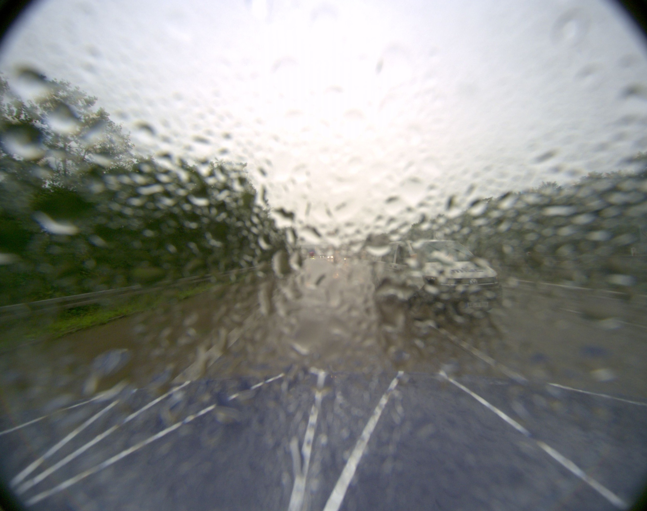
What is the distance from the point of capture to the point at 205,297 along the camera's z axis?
33.5 feet

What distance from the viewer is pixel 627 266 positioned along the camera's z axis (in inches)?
359

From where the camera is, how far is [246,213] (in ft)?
73.1

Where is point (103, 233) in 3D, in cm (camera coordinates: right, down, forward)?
(-972, -106, 997)

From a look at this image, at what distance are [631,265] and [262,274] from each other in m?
21.0

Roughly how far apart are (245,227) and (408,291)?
932 inches

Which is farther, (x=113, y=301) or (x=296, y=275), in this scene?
(x=296, y=275)

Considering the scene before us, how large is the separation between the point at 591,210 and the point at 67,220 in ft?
175

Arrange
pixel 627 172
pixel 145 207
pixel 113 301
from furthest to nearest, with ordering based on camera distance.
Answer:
pixel 627 172 → pixel 145 207 → pixel 113 301

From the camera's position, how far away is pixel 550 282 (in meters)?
10.5

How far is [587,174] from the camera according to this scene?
34.8 metres

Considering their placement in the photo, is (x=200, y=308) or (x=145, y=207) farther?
(x=145, y=207)

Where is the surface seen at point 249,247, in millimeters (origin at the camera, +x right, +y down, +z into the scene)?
(-11069, -1472, 33246)

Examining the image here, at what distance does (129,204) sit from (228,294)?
678 centimetres

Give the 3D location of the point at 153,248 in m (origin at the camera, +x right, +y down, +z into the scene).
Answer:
(-9.55, -0.53, 12.65)

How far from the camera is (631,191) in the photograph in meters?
27.9

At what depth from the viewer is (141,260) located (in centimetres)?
1207

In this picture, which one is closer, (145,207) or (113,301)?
(113,301)

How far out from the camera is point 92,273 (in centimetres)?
929

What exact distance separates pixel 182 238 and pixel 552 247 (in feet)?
163

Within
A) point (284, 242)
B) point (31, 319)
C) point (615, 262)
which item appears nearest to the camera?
point (31, 319)

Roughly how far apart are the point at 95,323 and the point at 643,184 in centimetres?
4690

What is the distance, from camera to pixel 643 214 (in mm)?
26854
